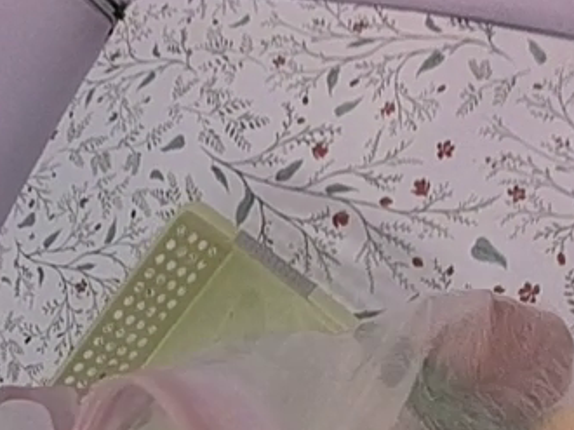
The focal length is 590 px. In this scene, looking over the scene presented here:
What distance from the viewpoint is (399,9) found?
1.888 feet

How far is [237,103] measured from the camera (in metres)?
0.615

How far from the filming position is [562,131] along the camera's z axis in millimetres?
454

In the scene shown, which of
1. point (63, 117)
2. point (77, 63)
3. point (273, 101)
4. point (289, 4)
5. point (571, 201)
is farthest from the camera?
point (77, 63)

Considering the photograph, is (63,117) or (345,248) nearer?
(345,248)

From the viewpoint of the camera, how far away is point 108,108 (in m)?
0.706

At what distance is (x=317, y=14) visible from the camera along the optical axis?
0.619 metres

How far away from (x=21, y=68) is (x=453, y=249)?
2.002ft

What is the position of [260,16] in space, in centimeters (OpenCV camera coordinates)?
(-2.6, -22.7, 65.7)

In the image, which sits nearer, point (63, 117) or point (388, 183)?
point (388, 183)

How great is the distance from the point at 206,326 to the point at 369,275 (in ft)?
0.503

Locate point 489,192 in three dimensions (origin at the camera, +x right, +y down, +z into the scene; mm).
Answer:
(164, -20, 462)

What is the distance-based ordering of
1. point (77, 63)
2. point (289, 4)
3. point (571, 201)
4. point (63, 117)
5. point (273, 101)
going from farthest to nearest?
point (77, 63), point (63, 117), point (289, 4), point (273, 101), point (571, 201)

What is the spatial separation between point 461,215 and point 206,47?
1.201ft

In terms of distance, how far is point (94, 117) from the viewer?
0.712 m

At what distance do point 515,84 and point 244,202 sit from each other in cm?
27.2

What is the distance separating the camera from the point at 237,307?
513 mm

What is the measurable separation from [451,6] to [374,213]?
0.743 ft

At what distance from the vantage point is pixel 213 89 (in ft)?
2.100

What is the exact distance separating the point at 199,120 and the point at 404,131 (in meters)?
0.227

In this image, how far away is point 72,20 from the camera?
790 millimetres

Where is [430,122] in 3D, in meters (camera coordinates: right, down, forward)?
(0.127, -0.081, 0.509)

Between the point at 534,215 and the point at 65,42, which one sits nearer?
the point at 534,215
